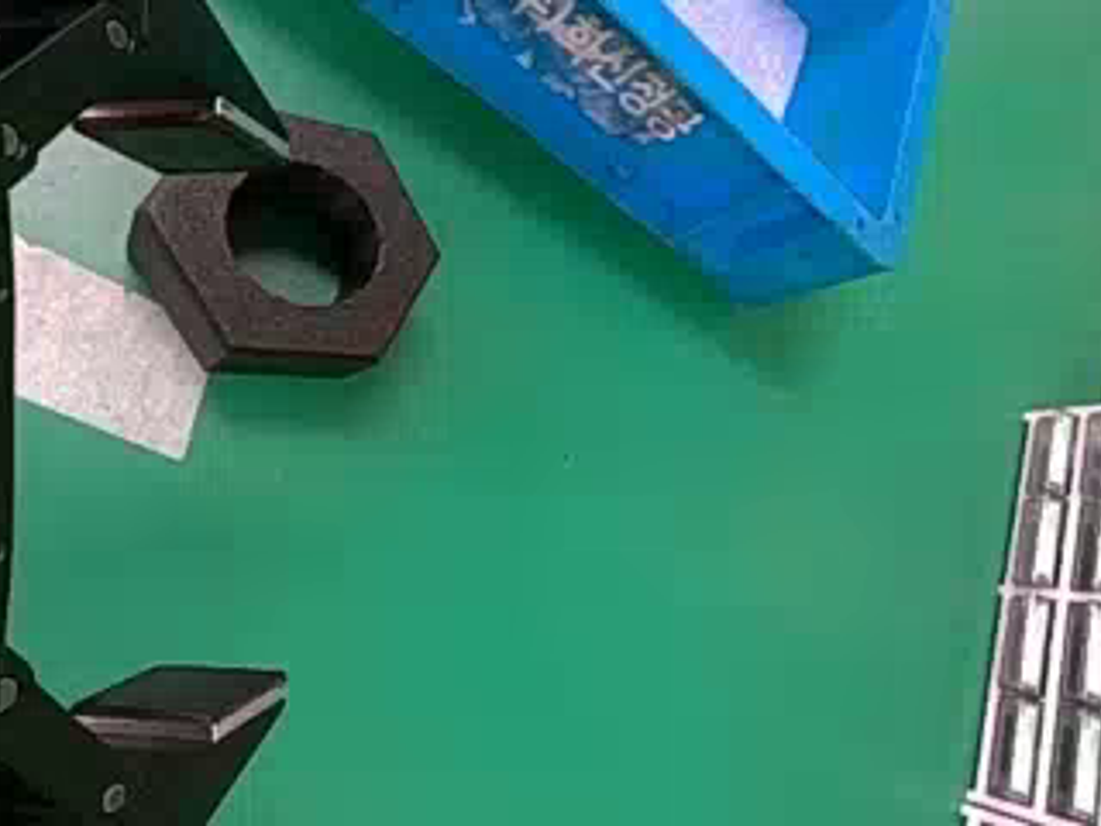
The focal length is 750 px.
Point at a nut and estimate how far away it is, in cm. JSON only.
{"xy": [249, 332], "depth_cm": 23.7}
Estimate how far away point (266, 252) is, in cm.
29.0
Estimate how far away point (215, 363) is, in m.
0.254
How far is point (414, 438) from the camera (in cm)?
32.2
